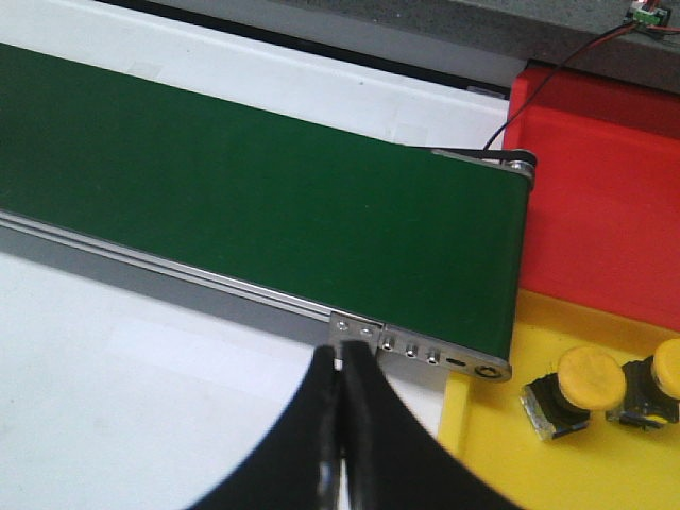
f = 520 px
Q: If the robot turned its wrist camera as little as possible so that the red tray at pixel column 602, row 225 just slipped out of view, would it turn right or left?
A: Left
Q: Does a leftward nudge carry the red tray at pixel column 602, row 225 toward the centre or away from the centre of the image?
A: Toward the centre
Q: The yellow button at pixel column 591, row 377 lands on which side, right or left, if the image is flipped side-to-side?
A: Left
